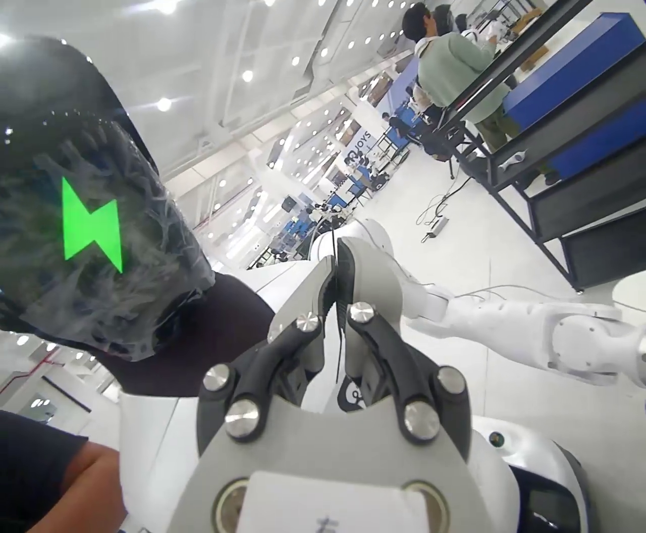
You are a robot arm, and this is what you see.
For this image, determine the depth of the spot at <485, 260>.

roughly 199.2cm

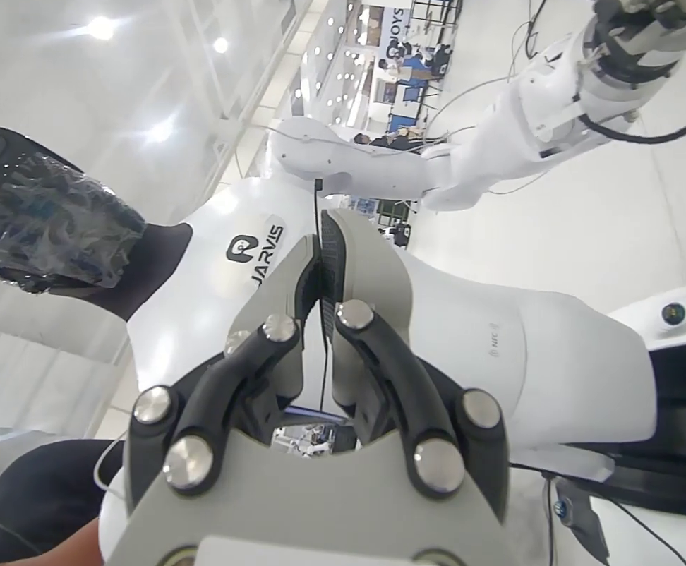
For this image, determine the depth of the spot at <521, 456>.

roughly 46.2cm

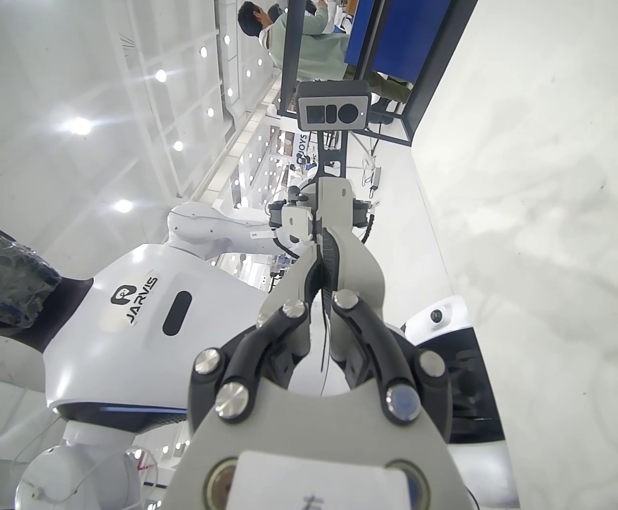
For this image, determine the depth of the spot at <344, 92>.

roughly 20.2cm

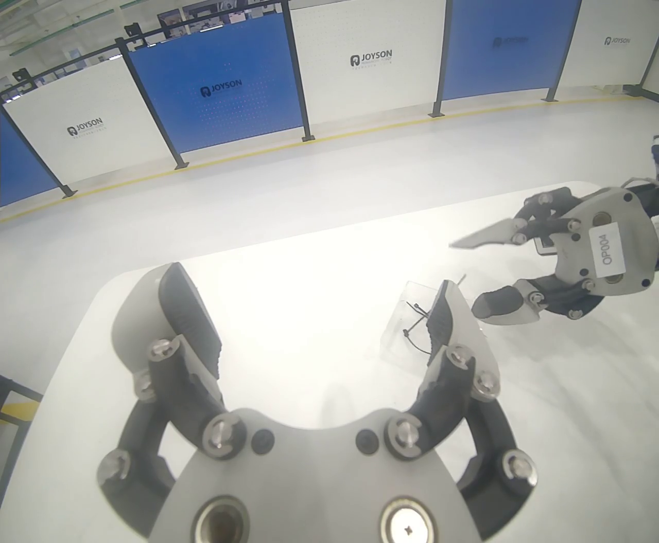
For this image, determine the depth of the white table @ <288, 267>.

roughly 41.8cm

